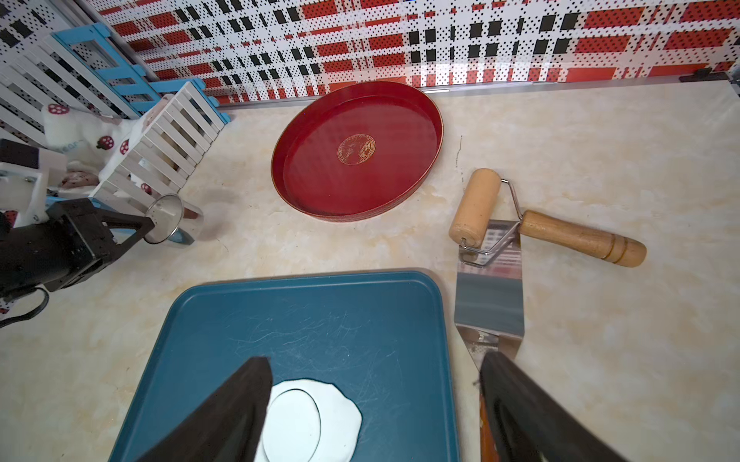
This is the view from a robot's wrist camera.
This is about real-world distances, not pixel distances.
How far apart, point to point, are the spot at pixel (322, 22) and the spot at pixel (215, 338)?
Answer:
54.1 cm
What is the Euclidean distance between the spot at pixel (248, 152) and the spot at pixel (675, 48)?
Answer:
73.9 cm
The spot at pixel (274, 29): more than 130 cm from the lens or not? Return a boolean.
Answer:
false
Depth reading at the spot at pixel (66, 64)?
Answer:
54.1 cm
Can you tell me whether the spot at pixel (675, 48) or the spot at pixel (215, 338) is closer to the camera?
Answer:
the spot at pixel (215, 338)
